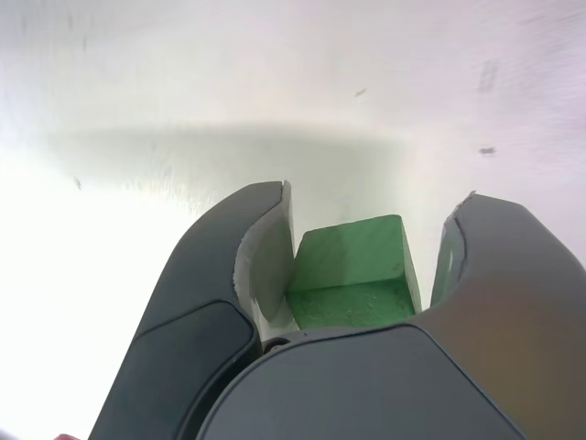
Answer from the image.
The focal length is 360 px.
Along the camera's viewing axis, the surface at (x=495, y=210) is 8.6 cm out.
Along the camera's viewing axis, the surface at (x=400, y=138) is 16.7 cm out.
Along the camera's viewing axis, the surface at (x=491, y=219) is 8.3 cm out.
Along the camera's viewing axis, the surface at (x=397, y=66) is 15.3 cm out.
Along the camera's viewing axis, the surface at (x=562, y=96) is 14.5 cm out.
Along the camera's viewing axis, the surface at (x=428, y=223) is 18.3 cm out.
